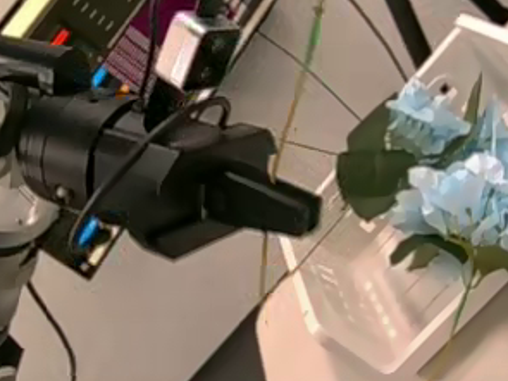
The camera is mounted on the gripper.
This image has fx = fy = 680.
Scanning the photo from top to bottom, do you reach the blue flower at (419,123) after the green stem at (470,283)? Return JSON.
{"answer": "no"}
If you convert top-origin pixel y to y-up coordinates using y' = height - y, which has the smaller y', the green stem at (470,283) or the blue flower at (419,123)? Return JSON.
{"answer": "the green stem"}
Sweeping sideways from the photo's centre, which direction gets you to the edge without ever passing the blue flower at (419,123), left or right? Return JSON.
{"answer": "left"}
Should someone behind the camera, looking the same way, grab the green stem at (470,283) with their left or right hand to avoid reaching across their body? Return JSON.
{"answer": "right"}
